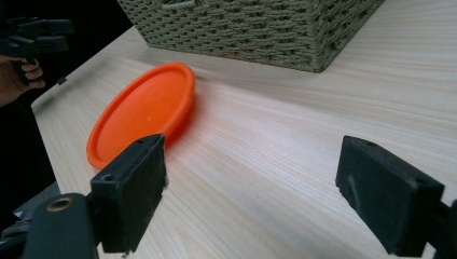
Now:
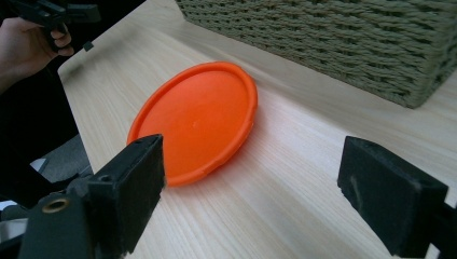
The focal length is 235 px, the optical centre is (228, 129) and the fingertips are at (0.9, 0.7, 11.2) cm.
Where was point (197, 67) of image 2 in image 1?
[149, 72]
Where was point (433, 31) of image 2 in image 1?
[303, 1]
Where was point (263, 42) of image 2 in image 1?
[207, 48]
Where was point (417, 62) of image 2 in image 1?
[304, 28]
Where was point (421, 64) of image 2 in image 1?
[307, 29]
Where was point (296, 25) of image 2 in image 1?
[224, 23]
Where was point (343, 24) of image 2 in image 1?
[252, 12]
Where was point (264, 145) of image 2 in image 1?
[205, 122]
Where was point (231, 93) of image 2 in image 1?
[176, 86]
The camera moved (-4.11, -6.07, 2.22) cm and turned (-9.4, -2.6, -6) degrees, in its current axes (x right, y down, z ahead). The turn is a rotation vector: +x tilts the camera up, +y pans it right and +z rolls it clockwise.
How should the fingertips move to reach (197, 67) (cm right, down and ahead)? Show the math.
Match in image 1: (149, 72)
Lens distortion: small
With the camera's turn undone = (149, 72) rotated by (9.4, 2.6, 6) degrees = (165, 22)
Shift in y = 22 - 67 = -45 px
Pixels from centre = 22 - 129 = -107 px
Depth = (focal length * move down - pixels from centre * move ahead) / shift = (235 * (-6.07) - (-107) * 2.22) / (-45) = (-1426.45 - (-237.54)) / (-45) = -1188.91 / (-45) = 26.4 cm
Right of the camera = (x - centre x) * depth / focal length = (197 - 228) * 26.4 / 235 = -3.5 cm
Down from the camera = (y - centre y) * depth / focal length = (67 - 129) * 26.4 / 235 = -7.0 cm
Offset = (right, down, depth) - fingertips = (-3.5, -7.0, 26.4) - (0.9, 0.7, 11.2) = (-4.4, -7.7, 15.2) cm
Would closing now pinch that exact spot? no
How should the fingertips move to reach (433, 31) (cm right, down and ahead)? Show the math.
Match in image 1: (303, 1)
Lens distortion: small
With the camera's turn undone = (303, 1) rotated by (9.4, 2.6, 6) degrees = (341, -47)
Shift in x = 341 - 433 = -92 px
Pixels from centre = 341 - 228 = 113 px
Depth = (focal length * move right - pixels from centre * move ahead) / shift = (235 * (-4.11) - 113 * 2.22) / (-92) = (-965.85 - 250.86) / (-92) = -1216.71 / (-92) = 13.2 cm
Right of the camera = (x - centre x) * depth / focal length = (433 - 228) * 13.2 / 235 = 11.5 cm
Down from the camera = (y - centre y) * depth / focal length = (31 - 129) * 13.2 / 235 = -5.5 cm
Offset = (right, down, depth) - fingertips = (11.5, -5.5, 13.2) - (0.9, 0.7, 11.2) = (10.6, -6.2, 2.0) cm
Would closing now pinch that exact spot? no
